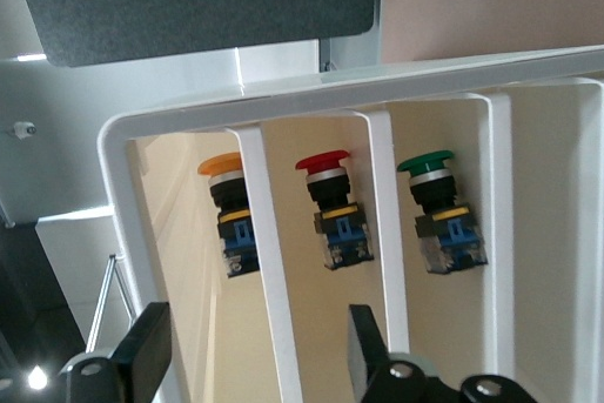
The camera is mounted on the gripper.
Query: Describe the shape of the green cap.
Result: It is round and flared, like a mushroom head.
Query: How far must the end effector travel sideways and vertically to aim directly at the button near (226, 205)?
Result: Left: 0.028 m, up: 0.027 m
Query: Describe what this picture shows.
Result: Three push-button switches with orange, red and green caps sit in separate compartments of a white divided tray, with black gripper fingers at the bottom edge of the view.
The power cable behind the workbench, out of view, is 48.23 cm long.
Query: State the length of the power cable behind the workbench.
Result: 48.23 cm
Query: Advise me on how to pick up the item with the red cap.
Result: Grip it gently around its black body, keeping clear of the tray's dividers.
